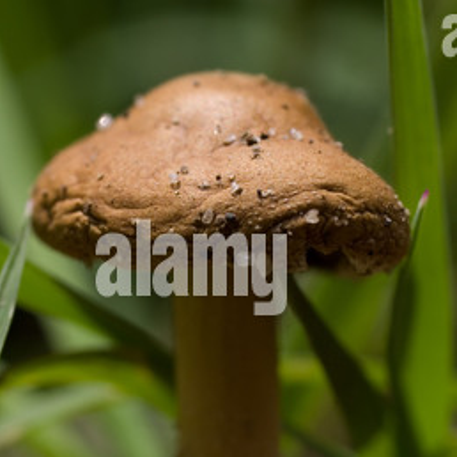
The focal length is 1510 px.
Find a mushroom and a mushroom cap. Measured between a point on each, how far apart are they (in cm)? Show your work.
Mushroom: at (220, 337), depth ≈ 10.4 cm
Mushroom cap: at (222, 178), depth ≈ 9.4 cm
Gap across the image ≈ 1.0 cm
Depth gap = 10.4 - 9.4 = 1.0 cm
Distance = √(gap across the image² + depth gap²) = √(1.0² + 1.0²) = 1.4 cm
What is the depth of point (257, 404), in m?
0.105
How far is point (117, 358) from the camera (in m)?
0.116
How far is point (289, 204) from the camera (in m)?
0.093
